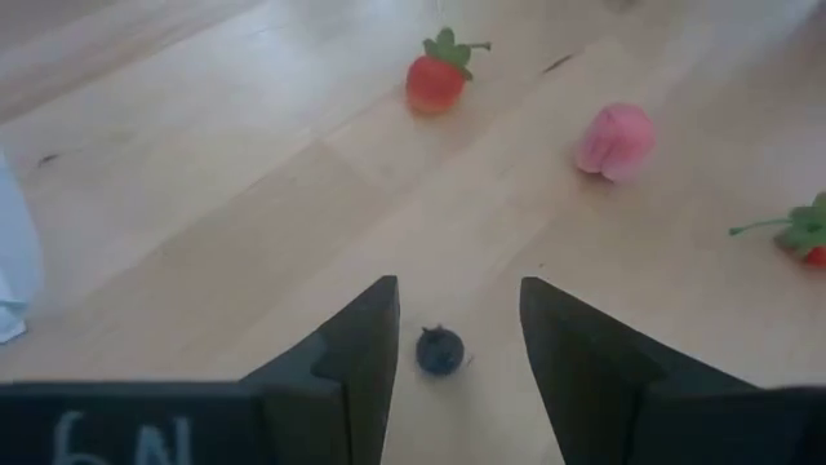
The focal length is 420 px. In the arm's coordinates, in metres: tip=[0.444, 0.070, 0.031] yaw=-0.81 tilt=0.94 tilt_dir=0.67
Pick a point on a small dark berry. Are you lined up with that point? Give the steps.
Small dark berry: pixel (439, 349)
Spot straight below the gripper: (432, 346)
Error right in the picture: about 0.002 m
Error up in the picture: about -0.001 m
Picture right, in the arm's axes = (cos(yaw), sin(yaw)) = (cos(-0.81), sin(-0.81)) = (0.689, -0.724)
Picture up, in the arm's axes = (-sin(yaw), cos(yaw)) = (0.724, 0.689)
Move = error right * picture right + error up * picture up = 0.002 * (0.689, -0.724) + (-0.001) * (0.724, 0.689) = (0.001, -0.002) m
Goal = tip + move = (0.444, 0.070) + (0.001, -0.002) = (0.445, 0.068) m
Length of the move = sqrt(0.001^2 + (-0.002)^2) = 0.002 m
Lined up (within 0.02 m)? 0.002 < 0.02, so yes
